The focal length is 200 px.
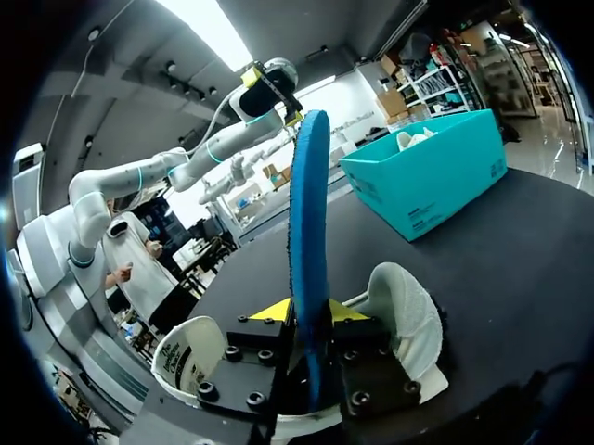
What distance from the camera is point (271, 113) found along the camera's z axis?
48.2 centimetres

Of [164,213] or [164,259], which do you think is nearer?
[164,259]

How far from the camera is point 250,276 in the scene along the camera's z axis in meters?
0.545

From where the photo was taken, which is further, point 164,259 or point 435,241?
point 164,259

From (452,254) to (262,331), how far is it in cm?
25.2

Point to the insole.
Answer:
(308, 213)

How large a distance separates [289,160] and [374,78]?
3.060 meters

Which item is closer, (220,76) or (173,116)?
(220,76)

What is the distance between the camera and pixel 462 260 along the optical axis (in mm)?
190

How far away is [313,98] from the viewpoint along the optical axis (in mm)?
3877

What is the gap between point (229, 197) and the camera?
4.345m

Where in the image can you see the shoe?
(408, 316)

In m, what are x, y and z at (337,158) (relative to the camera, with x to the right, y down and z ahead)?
(0.279, -0.708, 1.891)

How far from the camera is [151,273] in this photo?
33.68 inches

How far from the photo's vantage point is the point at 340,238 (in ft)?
1.459

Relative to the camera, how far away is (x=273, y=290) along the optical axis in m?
0.401

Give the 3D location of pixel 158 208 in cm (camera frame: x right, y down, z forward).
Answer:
(-219.1, -29.2, 218.2)

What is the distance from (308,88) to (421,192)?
188.90 inches

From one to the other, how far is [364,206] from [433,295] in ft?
1.236
